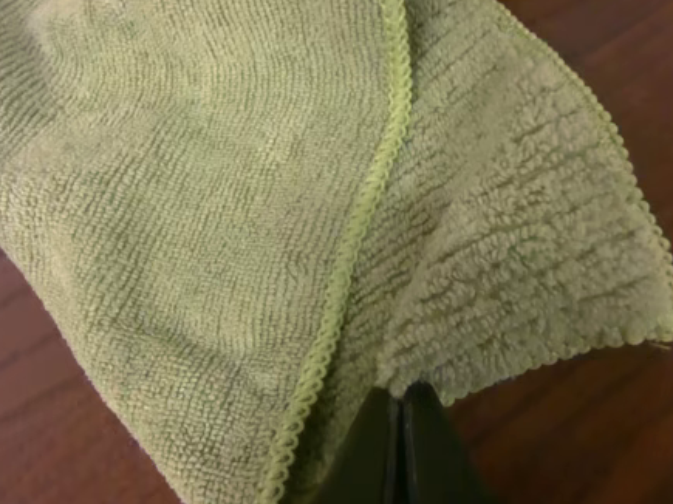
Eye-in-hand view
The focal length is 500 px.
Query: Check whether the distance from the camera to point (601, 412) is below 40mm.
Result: No.
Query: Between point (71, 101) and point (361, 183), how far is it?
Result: I'd say 90mm.
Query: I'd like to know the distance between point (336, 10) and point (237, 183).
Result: Close to 49mm.
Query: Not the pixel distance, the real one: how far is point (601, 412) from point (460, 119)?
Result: I'd say 65mm.
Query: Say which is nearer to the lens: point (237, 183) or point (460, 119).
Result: Closer: point (460, 119)
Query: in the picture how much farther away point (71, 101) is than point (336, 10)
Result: Point (71, 101) is farther by 31mm.
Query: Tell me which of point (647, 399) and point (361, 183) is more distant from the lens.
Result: I think point (361, 183).
